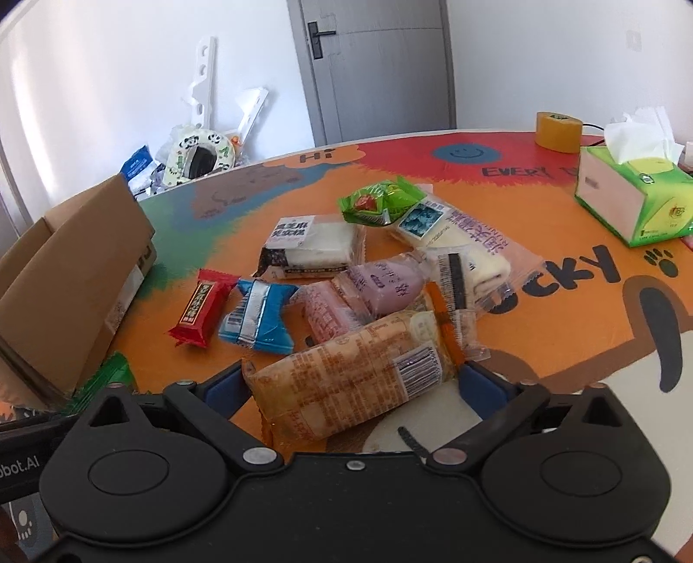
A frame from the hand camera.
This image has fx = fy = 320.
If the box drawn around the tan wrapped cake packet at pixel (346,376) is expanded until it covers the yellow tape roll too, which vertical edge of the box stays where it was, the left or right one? left
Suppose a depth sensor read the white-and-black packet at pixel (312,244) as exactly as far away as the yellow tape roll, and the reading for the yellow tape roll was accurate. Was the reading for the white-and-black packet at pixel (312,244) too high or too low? too high
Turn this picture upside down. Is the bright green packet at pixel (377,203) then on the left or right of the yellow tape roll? right
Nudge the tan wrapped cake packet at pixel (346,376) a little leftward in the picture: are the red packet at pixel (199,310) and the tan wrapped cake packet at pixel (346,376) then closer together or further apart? closer together
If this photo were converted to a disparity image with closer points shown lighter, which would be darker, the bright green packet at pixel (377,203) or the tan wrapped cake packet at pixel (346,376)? the bright green packet
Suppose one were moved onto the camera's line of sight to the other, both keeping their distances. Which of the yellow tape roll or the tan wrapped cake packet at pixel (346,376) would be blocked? the yellow tape roll
